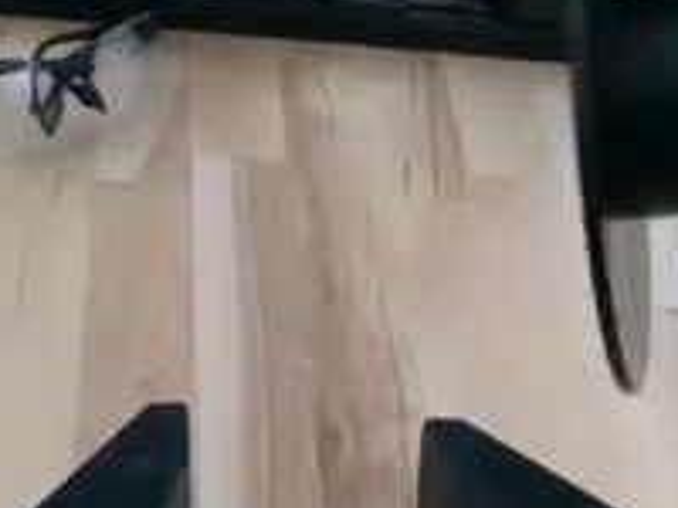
### i need the depth for the spot at pixel (554, 113)
Roughly is fine. Don't use digits.
Twenty-two inches

### Depth of the spot at pixel (306, 184) from the viewer? Roughly is fine. Don't use digits.
Twenty inches

### How do the spot at pixel (157, 489) and the spot at pixel (174, 245) compare, which is closer to the camera?
The spot at pixel (157, 489)

### What's the spatial distance between the spot at pixel (554, 113) and the spot at pixel (591, 425)? Roughly is fine. Don't use digits.
Eight inches

### How far away does the spot at pixel (591, 425) sit from the point where this was shot? Roughly is fine. Don't use digits.
Seventeen inches

### Camera-to-spot at pixel (28, 187) range? Roughly is fine. Don't use digits.
Eighteen inches

### The spot at pixel (28, 187) to the spot at pixel (340, 343), how far? Roughly is fine. Don't use digits.
Six inches

### Estimate the camera's range to the spot at pixel (340, 343). Roughly is fine. Don't use digits.
Seventeen inches

